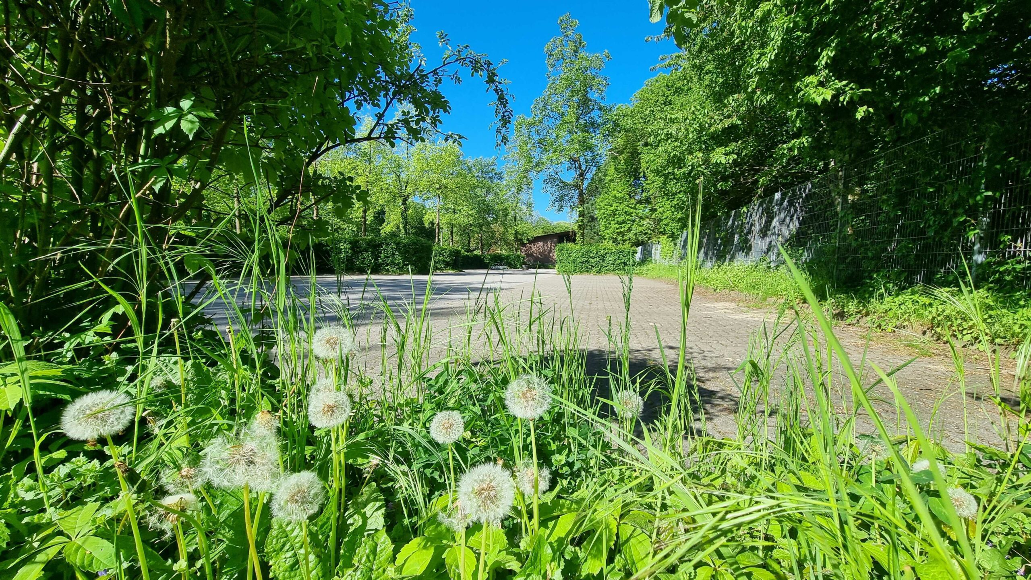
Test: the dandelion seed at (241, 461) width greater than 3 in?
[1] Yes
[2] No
[2] No

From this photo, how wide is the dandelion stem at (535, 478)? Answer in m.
0.005 m

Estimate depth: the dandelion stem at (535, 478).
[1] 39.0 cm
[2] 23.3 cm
[1] 39.0 cm

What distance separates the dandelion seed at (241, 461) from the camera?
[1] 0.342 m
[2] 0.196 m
[1] 0.342 m

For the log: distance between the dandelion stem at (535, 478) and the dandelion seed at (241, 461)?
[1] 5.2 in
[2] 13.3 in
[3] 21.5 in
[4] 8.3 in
[4] 8.3 in

